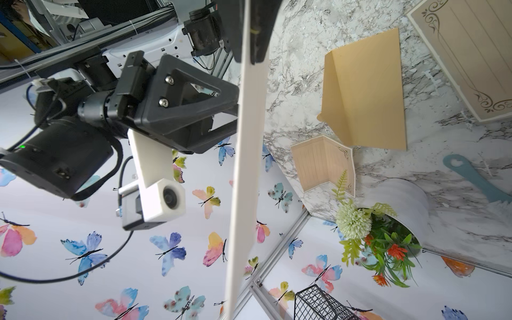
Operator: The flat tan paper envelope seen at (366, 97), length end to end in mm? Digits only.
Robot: 220
